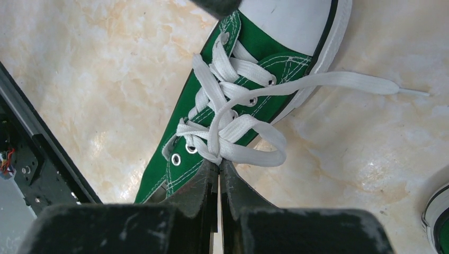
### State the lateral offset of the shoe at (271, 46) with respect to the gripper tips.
35mm to the right

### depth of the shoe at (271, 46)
148mm

